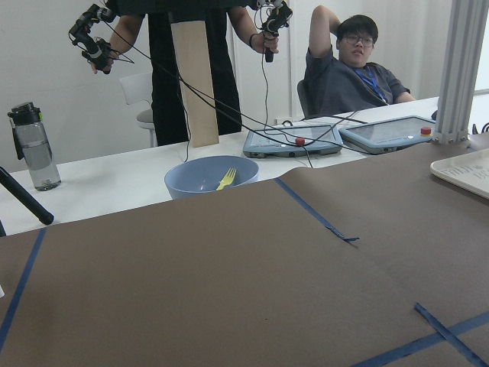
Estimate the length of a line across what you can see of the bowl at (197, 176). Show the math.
Actual size ≈ 19.6 cm
Opposite edges: (165, 183), (257, 164)
Size in pixels = sqrt((257 - 165)^2 + (183 - 164)^2) = 94 px
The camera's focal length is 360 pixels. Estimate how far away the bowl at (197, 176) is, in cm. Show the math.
Depth = focal length * actual size / size in pixels = 360 * 19.6 / 94 = 75.1 cm
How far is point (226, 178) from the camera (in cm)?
80.3
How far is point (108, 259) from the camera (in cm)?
47.2
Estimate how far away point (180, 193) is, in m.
0.659
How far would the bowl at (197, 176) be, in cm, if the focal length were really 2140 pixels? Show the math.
Depth = focal length * actual size / size in pixels = 2140 * 19.6 / 94 = 446.2 cm
